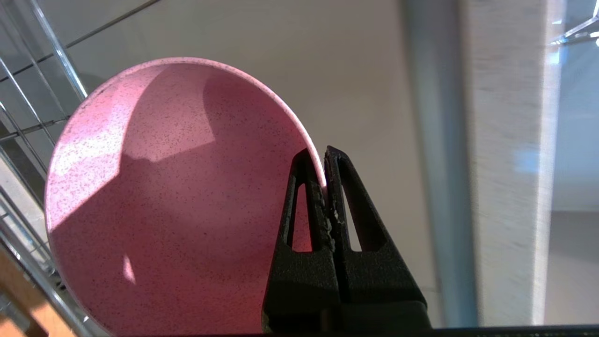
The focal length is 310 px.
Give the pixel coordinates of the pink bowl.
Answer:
(177, 201)

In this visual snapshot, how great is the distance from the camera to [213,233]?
18.0 cm

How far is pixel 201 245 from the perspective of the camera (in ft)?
0.584
